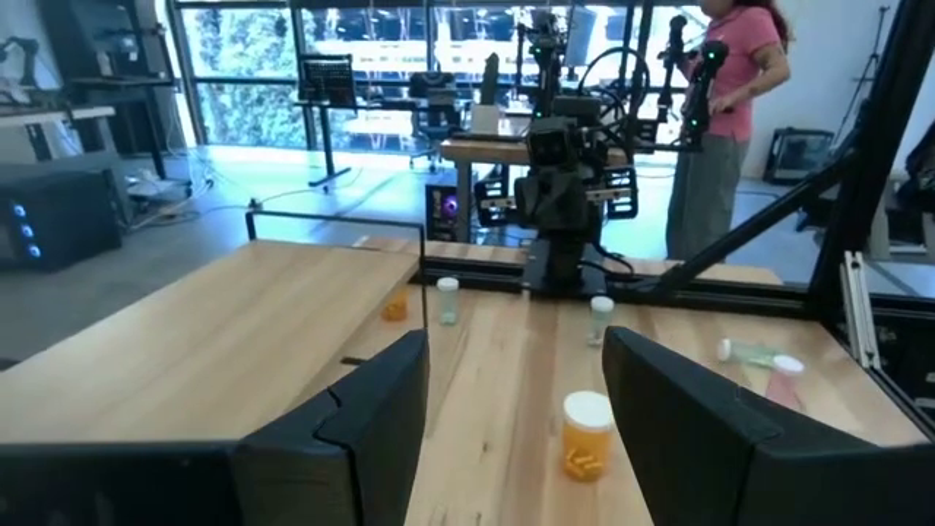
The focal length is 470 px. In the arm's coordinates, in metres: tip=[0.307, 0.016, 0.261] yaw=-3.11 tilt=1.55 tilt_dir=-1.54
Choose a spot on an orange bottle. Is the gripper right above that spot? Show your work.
Orange bottle: at (588, 433)
Going straight down, the gripper lands: below the image
Error right in the image ≈ 0.089 m
Error up in the image ≈ 0.216 m
Image right, in the arm's axes = (cos(yaw), sin(yaw)) = (cos(-3.11), sin(-3.11)) = (-1.000, -0.032)
Image up, in the arm's axes = (-sin(yaw), cos(yaw)) = (0.032, -1.000)
Move = error right × image right + error up × image up = 0.089 × (-1.000, -0.032) + 0.216 × (0.032, -1.000) = (-0.082, -0.219) m
Target = tip + move = (0.307, 0.016) + (-0.082, -0.219) = (0.225, -0.203) m
Length of the move = √((-0.082)² + (-0.219)²) = 0.234 m
Lined up (within 0.02 m)? 0.234 ≥ 0.02, so no
